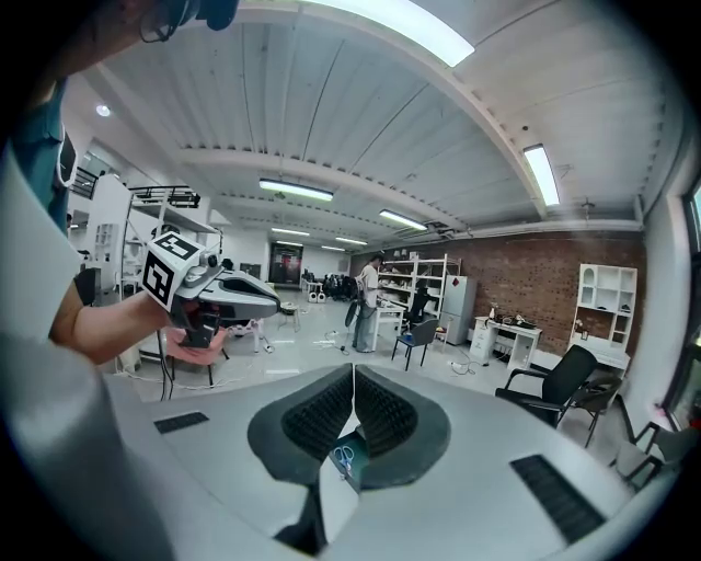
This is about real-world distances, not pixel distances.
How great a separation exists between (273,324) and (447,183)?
5.716m

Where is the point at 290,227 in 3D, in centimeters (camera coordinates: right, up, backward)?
(-278.7, 268.0, -698.4)

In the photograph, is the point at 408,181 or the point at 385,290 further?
the point at 385,290

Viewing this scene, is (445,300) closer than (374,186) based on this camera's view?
No

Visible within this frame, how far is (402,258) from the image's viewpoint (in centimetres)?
711.6

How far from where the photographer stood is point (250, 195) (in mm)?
4433

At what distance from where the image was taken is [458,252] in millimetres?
5211

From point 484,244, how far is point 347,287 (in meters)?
5.511

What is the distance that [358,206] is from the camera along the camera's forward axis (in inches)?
194.90

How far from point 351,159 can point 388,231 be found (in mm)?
4419

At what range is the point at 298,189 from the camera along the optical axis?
3128mm

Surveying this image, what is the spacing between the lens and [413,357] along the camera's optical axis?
3468 mm

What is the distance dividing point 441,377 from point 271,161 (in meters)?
5.312

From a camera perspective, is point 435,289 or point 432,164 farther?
point 435,289

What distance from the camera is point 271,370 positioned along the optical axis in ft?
7.767

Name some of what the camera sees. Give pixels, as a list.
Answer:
- scissors (345, 457)

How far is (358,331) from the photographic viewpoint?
351.2 cm

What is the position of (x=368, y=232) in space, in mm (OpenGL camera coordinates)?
(737, 2510, -7479)
